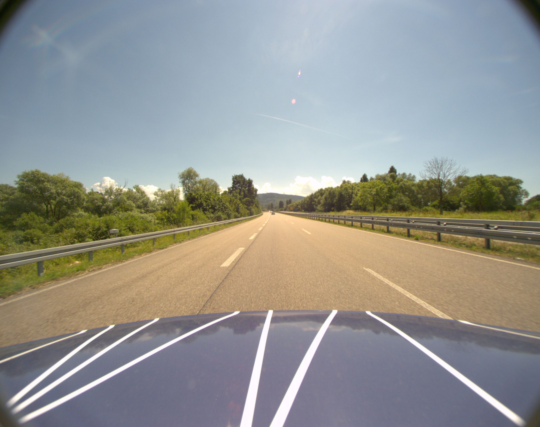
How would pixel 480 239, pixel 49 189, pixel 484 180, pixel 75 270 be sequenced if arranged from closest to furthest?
pixel 75 270 → pixel 480 239 → pixel 49 189 → pixel 484 180

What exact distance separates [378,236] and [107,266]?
1273 centimetres

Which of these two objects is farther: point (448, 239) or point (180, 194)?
point (180, 194)

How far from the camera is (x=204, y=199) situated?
102ft

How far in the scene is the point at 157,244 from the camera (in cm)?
1189

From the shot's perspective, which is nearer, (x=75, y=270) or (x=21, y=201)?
(x=75, y=270)

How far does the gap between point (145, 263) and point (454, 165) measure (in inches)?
1658

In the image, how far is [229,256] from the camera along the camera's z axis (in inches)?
297

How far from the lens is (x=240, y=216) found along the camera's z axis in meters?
38.1

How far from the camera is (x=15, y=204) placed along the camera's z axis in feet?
116

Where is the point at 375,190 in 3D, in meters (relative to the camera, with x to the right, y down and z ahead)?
(29.39, -7.01, 53.42)

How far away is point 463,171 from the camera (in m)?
28.0

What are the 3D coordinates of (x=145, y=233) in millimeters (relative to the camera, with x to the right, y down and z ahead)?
(-8570, 1193, 12943)

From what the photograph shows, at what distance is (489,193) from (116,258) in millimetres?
64119

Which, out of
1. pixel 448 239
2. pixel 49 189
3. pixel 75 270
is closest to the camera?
pixel 75 270

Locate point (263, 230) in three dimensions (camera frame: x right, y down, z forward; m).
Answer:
(-0.75, 1.39, 17.81)

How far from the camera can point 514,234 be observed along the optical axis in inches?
242

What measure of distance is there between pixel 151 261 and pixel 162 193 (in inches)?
2209

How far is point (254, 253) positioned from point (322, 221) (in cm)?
1995

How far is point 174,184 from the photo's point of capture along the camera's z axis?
54.7 metres

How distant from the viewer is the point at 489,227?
22.4 feet

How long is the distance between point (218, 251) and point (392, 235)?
9654mm

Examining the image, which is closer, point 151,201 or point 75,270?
point 75,270
